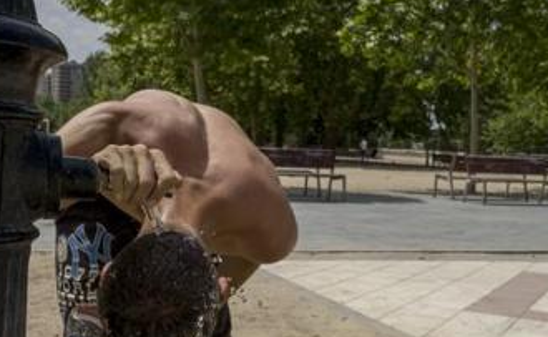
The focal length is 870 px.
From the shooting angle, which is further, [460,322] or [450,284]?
[450,284]

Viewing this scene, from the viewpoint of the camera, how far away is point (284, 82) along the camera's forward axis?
106 ft

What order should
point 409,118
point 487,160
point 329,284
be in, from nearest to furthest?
point 329,284 < point 487,160 < point 409,118

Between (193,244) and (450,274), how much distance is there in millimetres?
6016

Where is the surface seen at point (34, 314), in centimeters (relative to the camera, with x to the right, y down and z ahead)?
(-148, 90, 536)

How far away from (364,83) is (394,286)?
1240 inches

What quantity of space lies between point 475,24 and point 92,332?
1642 centimetres

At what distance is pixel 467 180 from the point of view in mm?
16496

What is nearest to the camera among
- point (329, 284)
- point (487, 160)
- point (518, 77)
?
point (329, 284)

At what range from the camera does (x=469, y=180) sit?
1637 cm

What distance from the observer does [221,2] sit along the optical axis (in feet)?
54.0

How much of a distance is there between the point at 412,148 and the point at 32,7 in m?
71.8

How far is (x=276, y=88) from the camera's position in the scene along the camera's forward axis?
110 feet

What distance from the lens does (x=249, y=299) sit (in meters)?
5.99

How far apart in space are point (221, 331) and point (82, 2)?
1661 centimetres

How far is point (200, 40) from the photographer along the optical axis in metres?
17.0

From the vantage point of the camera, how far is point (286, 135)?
44.3 meters

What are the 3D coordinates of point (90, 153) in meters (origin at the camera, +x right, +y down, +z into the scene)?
(-0.48, -0.04, 2.27)

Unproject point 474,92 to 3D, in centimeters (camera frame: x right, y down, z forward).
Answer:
(430, -164, 1865)

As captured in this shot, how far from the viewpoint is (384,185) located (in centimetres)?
2104

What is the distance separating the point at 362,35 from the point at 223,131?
16.9m

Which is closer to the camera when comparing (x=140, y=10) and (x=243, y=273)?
(x=243, y=273)

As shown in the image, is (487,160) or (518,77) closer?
(487,160)
